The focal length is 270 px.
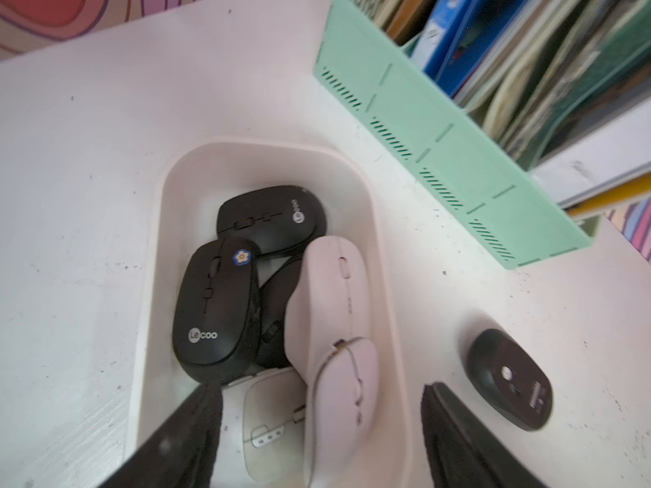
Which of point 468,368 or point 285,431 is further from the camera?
point 468,368

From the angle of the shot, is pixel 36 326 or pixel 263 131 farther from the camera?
pixel 263 131

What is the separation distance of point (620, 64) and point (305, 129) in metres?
0.27

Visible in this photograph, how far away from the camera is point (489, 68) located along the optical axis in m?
0.28

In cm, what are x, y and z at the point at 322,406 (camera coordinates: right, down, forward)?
(-0.2, 8.6, 15.5)

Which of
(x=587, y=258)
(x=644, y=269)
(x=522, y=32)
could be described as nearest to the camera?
(x=522, y=32)

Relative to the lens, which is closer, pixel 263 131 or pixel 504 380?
pixel 504 380

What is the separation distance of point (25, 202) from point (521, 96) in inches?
17.62

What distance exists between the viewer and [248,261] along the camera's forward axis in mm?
211

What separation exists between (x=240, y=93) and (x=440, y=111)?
213 mm

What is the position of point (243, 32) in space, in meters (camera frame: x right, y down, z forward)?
(-0.100, -0.240, 0.333)

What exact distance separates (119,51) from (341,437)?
1.261 feet

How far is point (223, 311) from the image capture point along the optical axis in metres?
0.19

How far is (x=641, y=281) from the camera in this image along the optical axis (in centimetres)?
39.1

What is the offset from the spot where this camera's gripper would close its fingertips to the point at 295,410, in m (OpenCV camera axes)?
(-0.022, 0.057, 0.094)

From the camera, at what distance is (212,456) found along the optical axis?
0.308 feet

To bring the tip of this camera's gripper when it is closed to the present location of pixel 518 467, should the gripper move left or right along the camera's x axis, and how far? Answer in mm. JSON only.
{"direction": "right", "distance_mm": 42}

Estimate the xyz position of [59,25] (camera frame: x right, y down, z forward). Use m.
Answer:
(-0.294, -0.226, 0.303)

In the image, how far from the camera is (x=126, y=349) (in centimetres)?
20.6

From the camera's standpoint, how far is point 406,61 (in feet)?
0.87

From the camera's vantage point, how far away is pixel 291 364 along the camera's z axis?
192 millimetres

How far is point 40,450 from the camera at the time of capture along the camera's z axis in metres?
0.18

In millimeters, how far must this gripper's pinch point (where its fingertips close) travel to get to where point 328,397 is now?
70

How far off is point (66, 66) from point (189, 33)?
0.12 metres

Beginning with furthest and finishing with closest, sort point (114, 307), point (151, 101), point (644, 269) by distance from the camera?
1. point (644, 269)
2. point (151, 101)
3. point (114, 307)

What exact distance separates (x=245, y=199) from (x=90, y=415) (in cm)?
18.0

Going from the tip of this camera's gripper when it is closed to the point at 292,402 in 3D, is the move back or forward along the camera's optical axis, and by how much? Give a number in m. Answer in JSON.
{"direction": "forward", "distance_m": 0.096}
